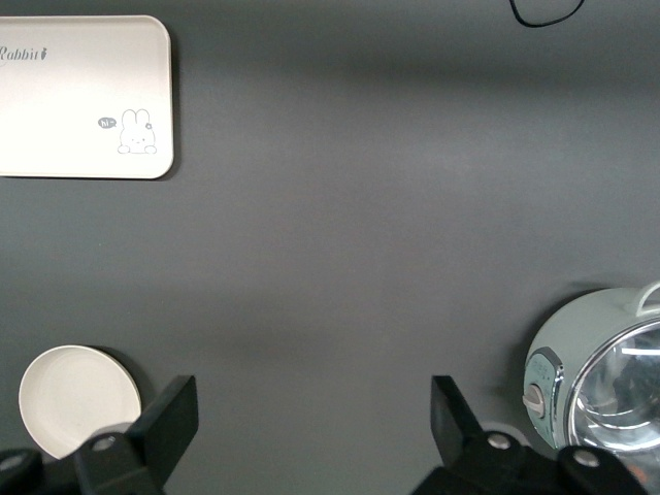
would the small animal drawing at 138,139 be more than 8 cm across
Yes or no?
No.

What's the depth of the plate at 76,392 in this frame?
Close to 63.4 cm.

Guess how far the small animal drawing at 138,139 is from the lens.
Maybe 57.3 cm.

